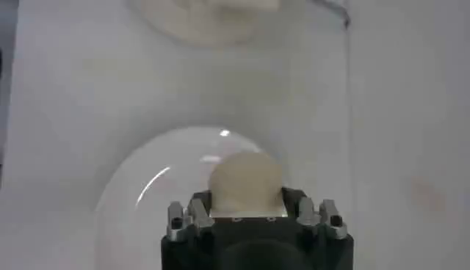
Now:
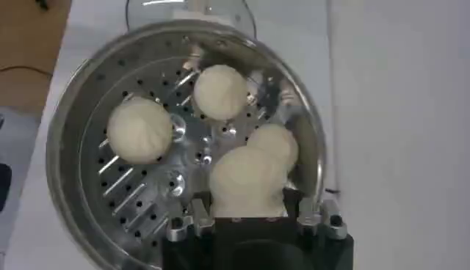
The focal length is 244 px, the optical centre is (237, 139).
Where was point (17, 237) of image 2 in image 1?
[22, 14]
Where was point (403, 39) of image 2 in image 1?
out of view
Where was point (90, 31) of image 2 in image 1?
out of view
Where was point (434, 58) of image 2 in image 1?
out of view
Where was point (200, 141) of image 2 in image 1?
out of view
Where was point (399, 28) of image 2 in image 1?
out of view
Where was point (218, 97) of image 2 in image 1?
out of view
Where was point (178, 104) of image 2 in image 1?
out of view
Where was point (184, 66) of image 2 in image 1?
out of view
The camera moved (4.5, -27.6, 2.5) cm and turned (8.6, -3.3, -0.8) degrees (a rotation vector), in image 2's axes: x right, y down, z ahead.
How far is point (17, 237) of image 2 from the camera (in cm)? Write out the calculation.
In image 1: (22, 14)
Lens distortion: small
Corrected for the turn = (22, 14) rotated by (-8.6, 3.3, 0.8) degrees = (59, 59)
Shift in y = 59 - 237 = -178 px
Pixels from centre = 59 - 139 = -80 px
Depth = (focal length * move down - pixels from centre * move ahead) / shift = (244 * (-27.6) - (-80) * 2.5) / (-178) = (-6734.4 - (-200)) / (-178) = -6534.4 / (-178) = 36.7 cm
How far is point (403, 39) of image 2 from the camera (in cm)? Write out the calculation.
In image 1: out of view, so can't triangulate
Depth by eye ≈ 48.0 cm
